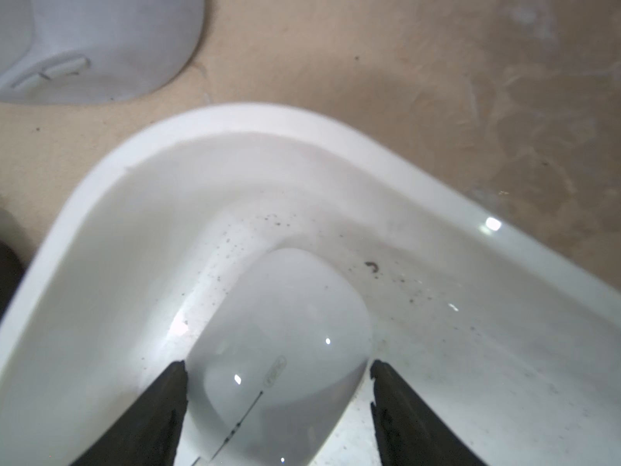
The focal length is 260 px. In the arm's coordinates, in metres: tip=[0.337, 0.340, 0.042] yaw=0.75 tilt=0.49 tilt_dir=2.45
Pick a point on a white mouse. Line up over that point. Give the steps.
White mouse: pixel (278, 358)
Spot straight below the gripper: (282, 380)
Error right in the picture: about -0.002 m
Error up in the picture: about 0.008 m
Picture right, in the arm's axes = (cos(yaw), sin(yaw)) = (cos(0.75), sin(0.75)) = (0.732, 0.682)
Picture up, in the arm's axes = (-sin(yaw), cos(yaw)) = (-0.682, 0.732)
Move = error right * picture right + error up * picture up = -0.002 * (0.732, 0.682) + 0.008 * (-0.682, 0.732) = (-0.007, 0.004) m
Goal = tip + move = (0.337, 0.340) + (-0.007, 0.004) = (0.330, 0.344) m
Distance to move = sqrt((-0.007)^2 + 0.004^2) = 0.008 m
Lined up already (within 0.02 m)? 0.008 < 0.02, so yes
